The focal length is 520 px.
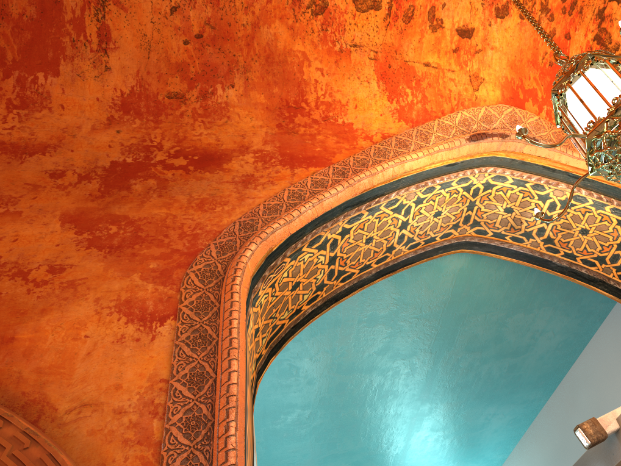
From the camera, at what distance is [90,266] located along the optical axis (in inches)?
113

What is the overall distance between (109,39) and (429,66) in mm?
2171

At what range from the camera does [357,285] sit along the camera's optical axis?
4.22 m

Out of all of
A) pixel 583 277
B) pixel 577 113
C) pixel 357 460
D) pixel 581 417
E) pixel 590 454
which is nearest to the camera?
pixel 577 113

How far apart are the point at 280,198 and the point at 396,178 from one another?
847 millimetres

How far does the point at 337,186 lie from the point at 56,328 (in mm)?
1605

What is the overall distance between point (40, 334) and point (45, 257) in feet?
1.60

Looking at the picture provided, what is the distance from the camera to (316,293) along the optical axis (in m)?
3.86

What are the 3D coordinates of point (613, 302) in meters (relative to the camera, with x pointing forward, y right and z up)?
(5.60, 3.61, -0.82)

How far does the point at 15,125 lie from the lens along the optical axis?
3.65 m

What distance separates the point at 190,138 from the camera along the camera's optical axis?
3690mm

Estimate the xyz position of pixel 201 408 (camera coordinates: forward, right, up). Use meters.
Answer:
(2.28, -0.43, -0.73)

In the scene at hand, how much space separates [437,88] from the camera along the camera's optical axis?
13.2 feet

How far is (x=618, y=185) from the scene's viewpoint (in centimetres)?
372

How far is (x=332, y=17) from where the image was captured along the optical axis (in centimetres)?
395

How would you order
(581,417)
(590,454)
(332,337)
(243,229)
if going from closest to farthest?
(243,229) < (590,454) < (332,337) < (581,417)

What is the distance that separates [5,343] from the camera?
254 cm

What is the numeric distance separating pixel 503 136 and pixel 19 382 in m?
3.27

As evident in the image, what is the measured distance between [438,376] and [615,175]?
4.35 m

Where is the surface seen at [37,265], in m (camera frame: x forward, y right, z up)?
(2.88, -1.27, -0.17)

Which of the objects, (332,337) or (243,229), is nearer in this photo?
(243,229)

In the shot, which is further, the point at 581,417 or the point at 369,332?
the point at 581,417

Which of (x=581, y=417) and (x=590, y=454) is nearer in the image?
(x=590, y=454)
